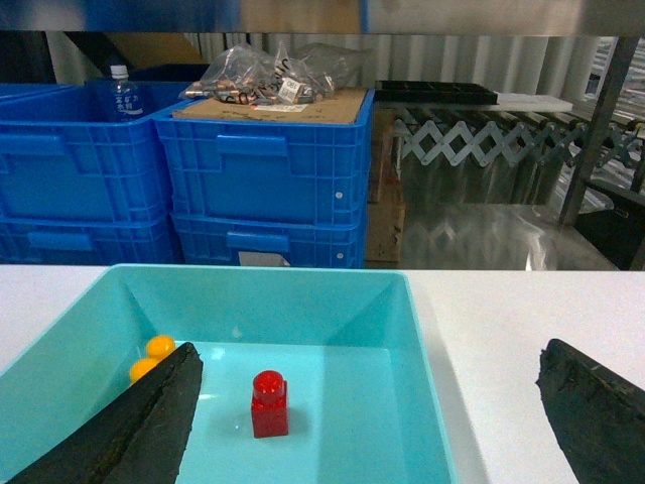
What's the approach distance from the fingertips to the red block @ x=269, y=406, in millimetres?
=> 156 millimetres.
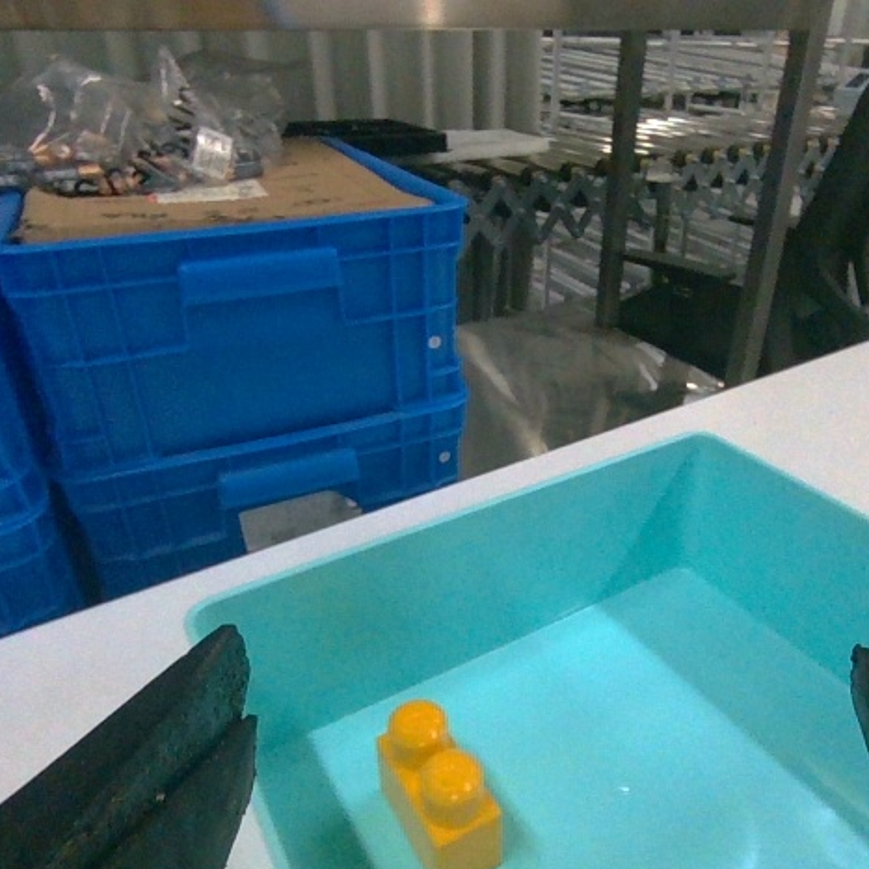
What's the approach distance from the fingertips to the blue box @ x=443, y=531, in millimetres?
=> 239 millimetres.
